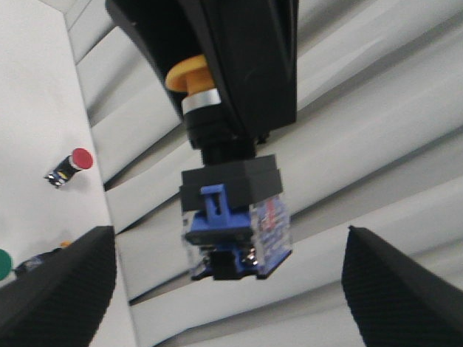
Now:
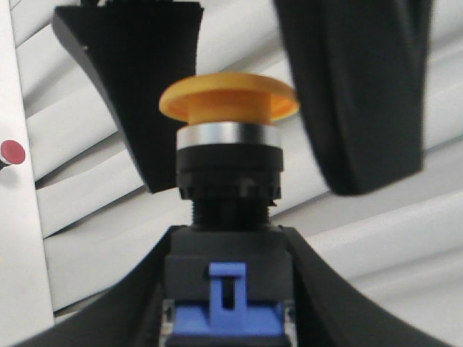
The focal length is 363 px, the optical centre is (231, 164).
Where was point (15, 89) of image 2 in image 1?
[79, 103]
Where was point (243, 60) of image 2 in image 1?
hidden
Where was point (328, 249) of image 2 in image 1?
[384, 226]
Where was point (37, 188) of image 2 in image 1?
[105, 190]
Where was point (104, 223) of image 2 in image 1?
[166, 217]
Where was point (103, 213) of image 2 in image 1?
[164, 208]
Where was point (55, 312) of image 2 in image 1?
[130, 301]
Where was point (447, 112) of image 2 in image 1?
out of view
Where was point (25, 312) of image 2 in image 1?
hidden
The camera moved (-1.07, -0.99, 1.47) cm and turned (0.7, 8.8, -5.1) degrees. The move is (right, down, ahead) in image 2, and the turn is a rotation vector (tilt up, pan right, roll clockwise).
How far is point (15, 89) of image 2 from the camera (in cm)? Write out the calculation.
Same point in image 1: (79, 103)
Lens distortion: small
Without the rotation = (79, 103) rotated by (-0.7, -8.8, 5.1) degrees = (15, 86)
Parallax in y = 86 − 89 = -3 px, too small to triangulate
Depth ≈ 69.1 cm
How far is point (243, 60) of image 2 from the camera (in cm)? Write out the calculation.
Same point in image 1: hidden, so can't triangulate
Depth ≈ 53.0 cm
